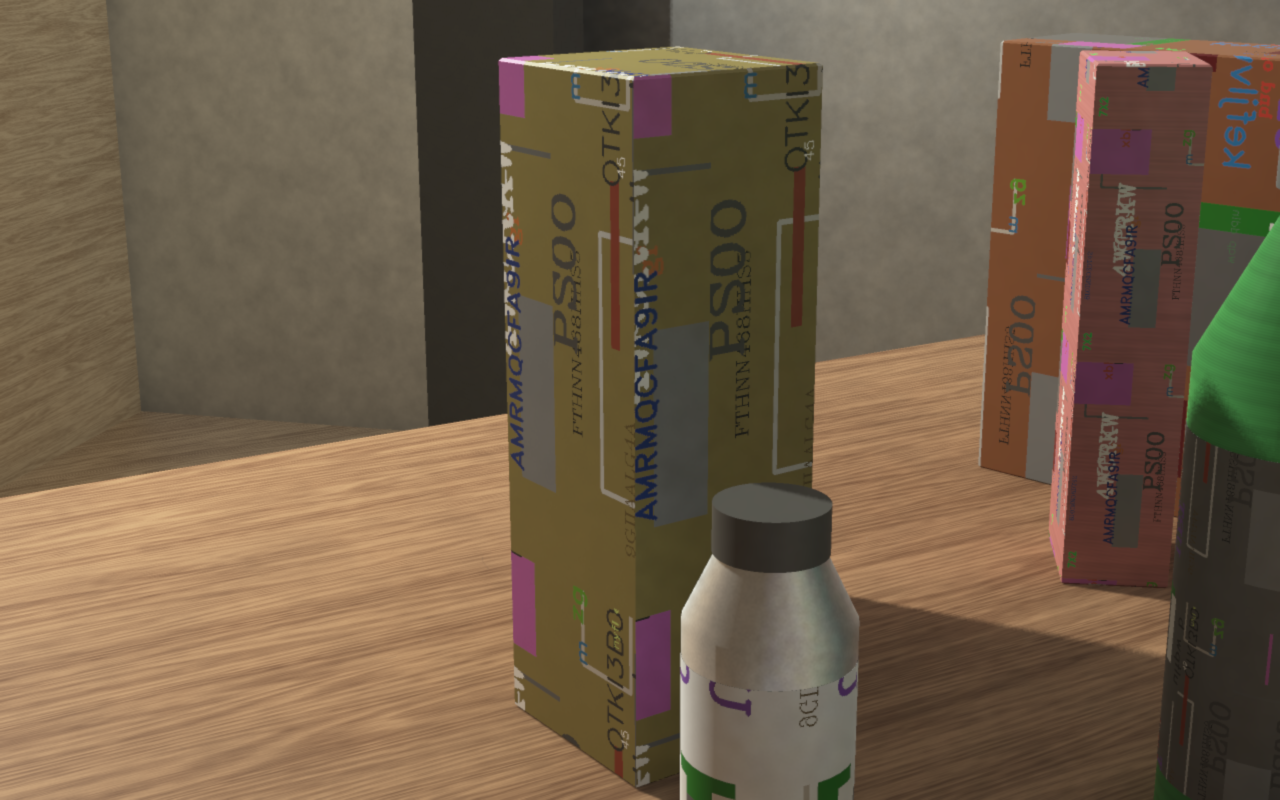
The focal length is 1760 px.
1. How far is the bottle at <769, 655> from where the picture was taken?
Approx. 42.6 centimetres
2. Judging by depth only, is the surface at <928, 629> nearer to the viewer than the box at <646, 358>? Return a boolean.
False
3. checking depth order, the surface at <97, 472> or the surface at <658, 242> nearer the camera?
The surface at <658, 242>
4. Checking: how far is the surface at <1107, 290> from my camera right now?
Approx. 61.8 centimetres
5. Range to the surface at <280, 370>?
Approx. 380.3 centimetres
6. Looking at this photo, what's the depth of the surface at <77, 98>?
Approx. 358.8 centimetres
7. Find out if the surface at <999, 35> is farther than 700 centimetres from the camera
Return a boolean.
False
